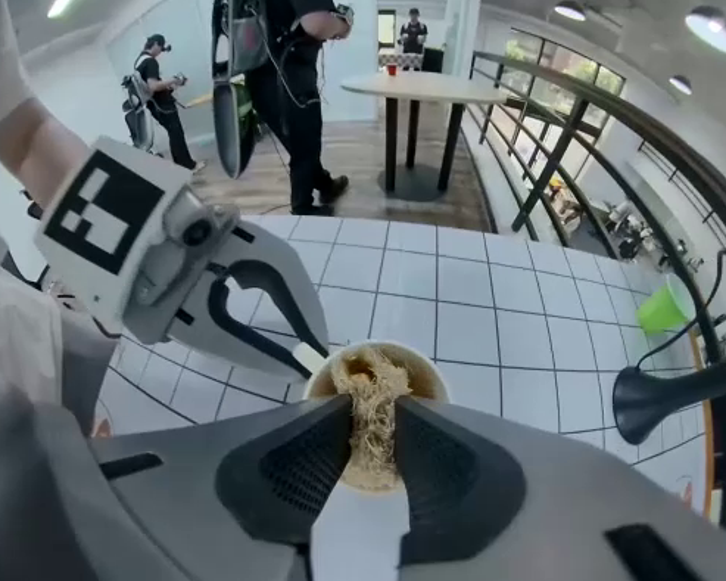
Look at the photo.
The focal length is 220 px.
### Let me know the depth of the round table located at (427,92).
77.4 centimeters

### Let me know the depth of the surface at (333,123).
247.2 centimeters

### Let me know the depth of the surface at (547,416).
16.2 centimeters

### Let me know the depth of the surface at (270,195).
171.8 centimeters

